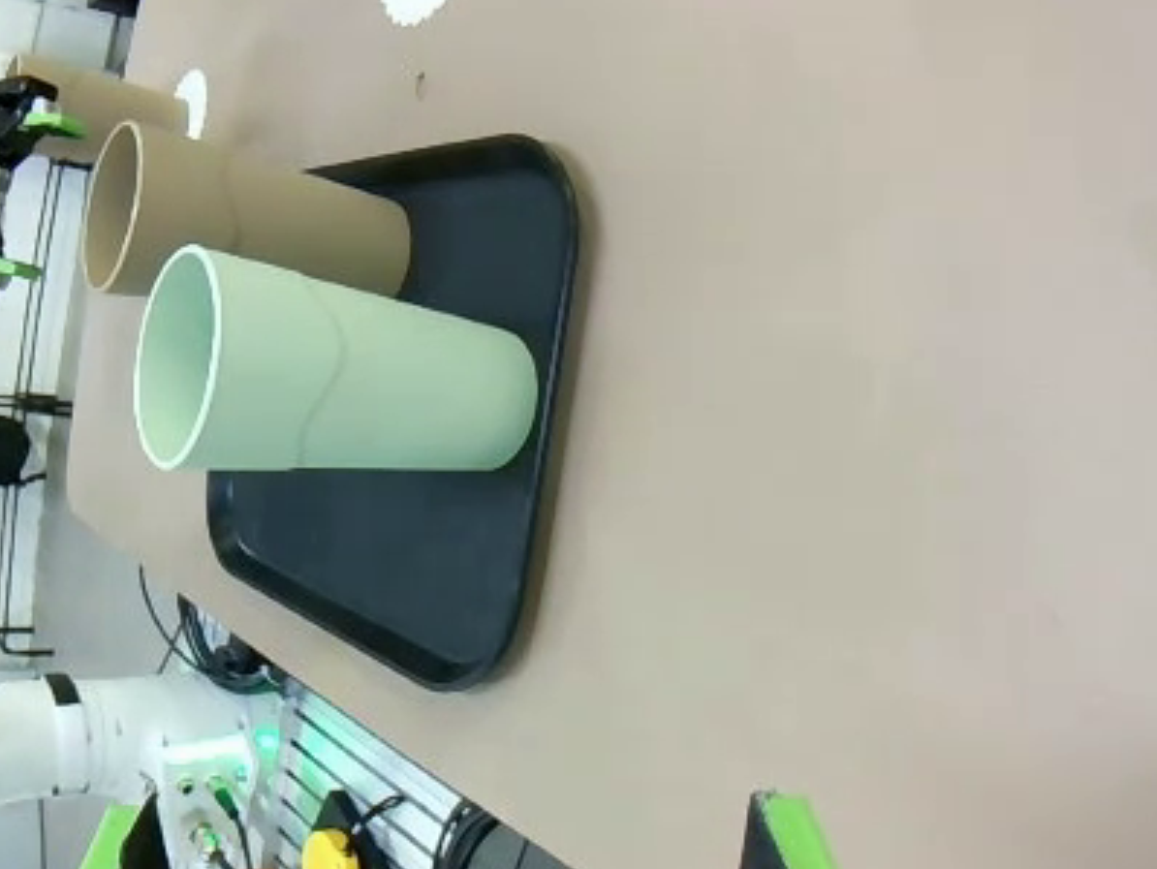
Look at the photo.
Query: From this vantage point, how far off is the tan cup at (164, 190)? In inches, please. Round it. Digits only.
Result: 18
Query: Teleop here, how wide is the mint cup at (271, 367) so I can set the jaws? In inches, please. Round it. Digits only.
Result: 3
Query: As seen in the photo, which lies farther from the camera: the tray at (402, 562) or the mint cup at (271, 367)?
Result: tray
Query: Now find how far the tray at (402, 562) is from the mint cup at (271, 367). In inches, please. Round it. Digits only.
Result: 8
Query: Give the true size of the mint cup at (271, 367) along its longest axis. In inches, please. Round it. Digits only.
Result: 7
